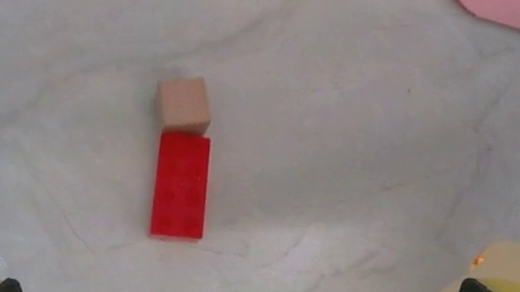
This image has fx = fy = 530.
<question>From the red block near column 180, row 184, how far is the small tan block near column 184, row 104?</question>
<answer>roughly 49 millimeters</answer>
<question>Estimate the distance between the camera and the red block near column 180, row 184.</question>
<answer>roughly 316 millimeters</answer>
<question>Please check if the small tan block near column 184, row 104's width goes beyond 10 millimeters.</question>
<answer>yes</answer>
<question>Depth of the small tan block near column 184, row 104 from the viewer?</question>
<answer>roughly 324 millimeters</answer>
